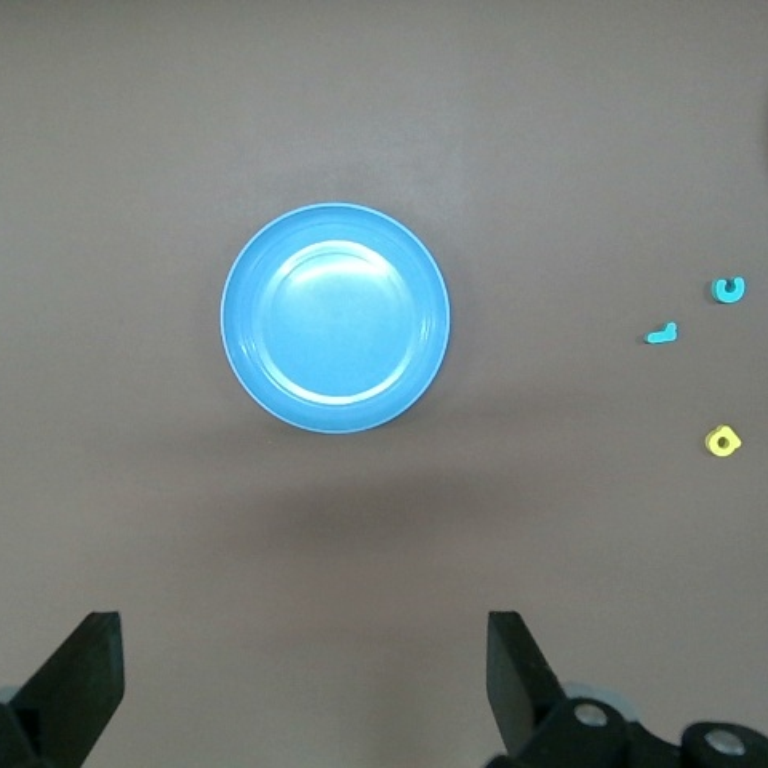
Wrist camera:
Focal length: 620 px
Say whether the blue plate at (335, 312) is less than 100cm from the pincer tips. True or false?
true
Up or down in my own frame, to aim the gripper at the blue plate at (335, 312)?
up
